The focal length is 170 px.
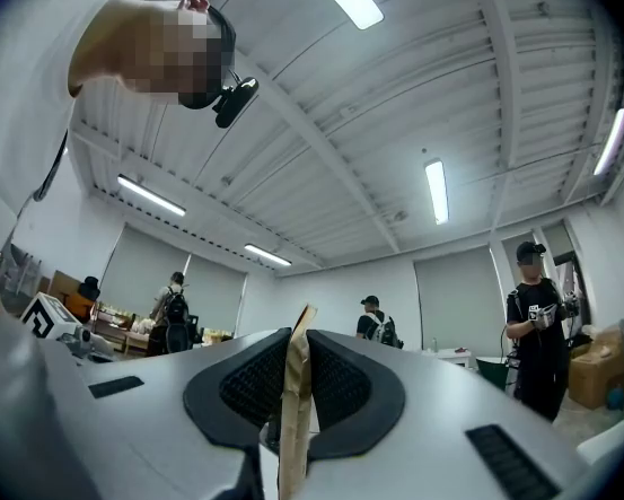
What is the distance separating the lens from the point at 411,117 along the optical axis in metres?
1.245

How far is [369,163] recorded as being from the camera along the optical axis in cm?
177.8

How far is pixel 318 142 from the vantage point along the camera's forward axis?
1.415 metres

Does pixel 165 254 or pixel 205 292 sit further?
pixel 205 292

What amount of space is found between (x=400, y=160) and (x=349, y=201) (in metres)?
0.894

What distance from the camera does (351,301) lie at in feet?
12.158

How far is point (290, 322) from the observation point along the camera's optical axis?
436.4 centimetres

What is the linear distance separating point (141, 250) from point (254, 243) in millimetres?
2701

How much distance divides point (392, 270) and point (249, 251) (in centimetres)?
342.9

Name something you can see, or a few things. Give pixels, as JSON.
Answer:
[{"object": "tan wooden toothbrush", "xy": [291, 439]}]

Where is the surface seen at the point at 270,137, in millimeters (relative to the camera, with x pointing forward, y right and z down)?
(1536, -420, -1174)

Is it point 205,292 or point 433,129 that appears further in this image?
point 205,292

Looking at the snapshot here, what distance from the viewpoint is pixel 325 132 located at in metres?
1.476

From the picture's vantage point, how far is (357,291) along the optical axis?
3.731 m

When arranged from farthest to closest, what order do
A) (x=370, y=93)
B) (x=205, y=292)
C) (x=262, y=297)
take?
1. (x=262, y=297)
2. (x=205, y=292)
3. (x=370, y=93)

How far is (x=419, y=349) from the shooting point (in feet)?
8.447

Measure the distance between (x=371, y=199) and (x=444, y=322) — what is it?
2.509 meters

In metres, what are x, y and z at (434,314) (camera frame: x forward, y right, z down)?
(2.682, 2.247, 1.175)
